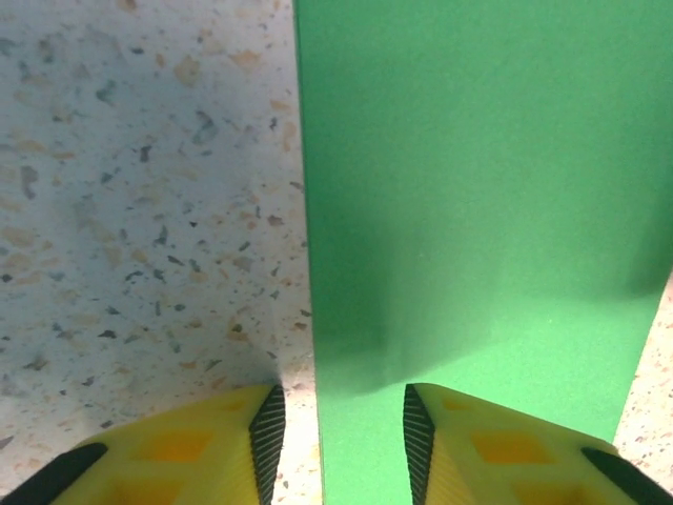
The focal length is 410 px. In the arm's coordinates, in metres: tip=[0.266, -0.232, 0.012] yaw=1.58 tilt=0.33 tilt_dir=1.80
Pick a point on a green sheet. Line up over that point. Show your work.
Green sheet: pixel (489, 146)
Going straight down, the gripper lands at: (337, 392)
Offset right in the image: about 0.032 m
Offset up in the image: about 0.056 m
Image right, in the arm's axes = (cos(yaw), sin(yaw)) = (cos(1.58), sin(1.58)) = (-0.009, 1.000)
Image up, in the arm's axes = (-sin(yaw), cos(yaw)) = (-1.000, -0.009)
Move = offset right * image right + offset up * image up = 0.032 * (-0.009, 1.000) + 0.056 * (-1.000, -0.009) = (-0.056, 0.031) m
Target = tip + move = (0.266, -0.232) + (-0.056, 0.031) = (0.210, -0.201) m
Distance to move = sqrt((-0.056)^2 + 0.031^2) = 0.064 m
Lined up already (within 0.02 m)? 0.064 >= 0.02, so no
